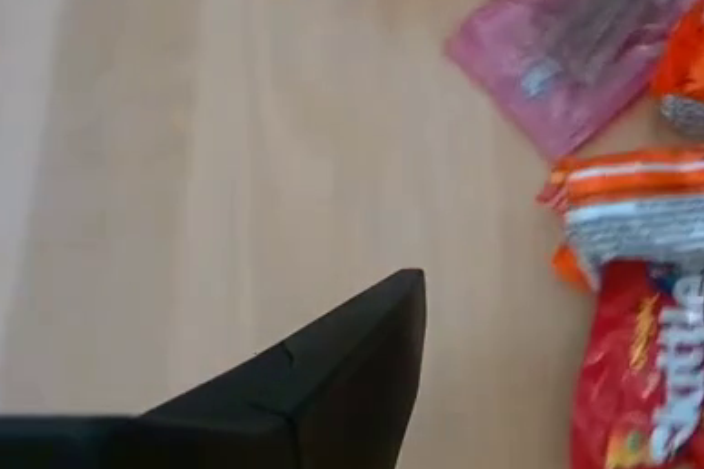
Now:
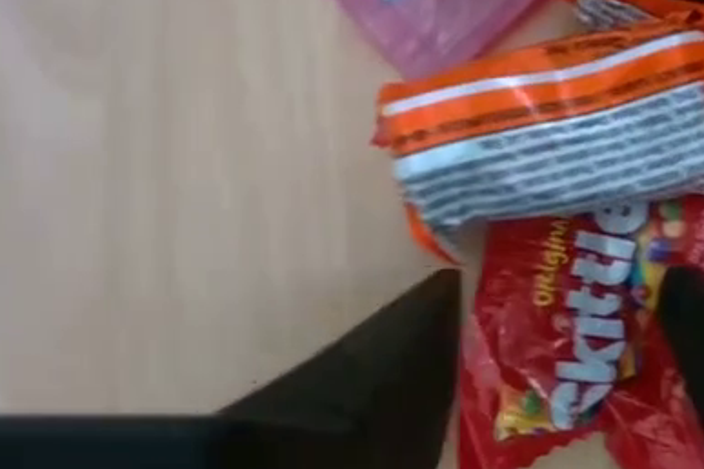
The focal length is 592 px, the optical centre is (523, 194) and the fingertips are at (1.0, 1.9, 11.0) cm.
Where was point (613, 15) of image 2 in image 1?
[687, 110]
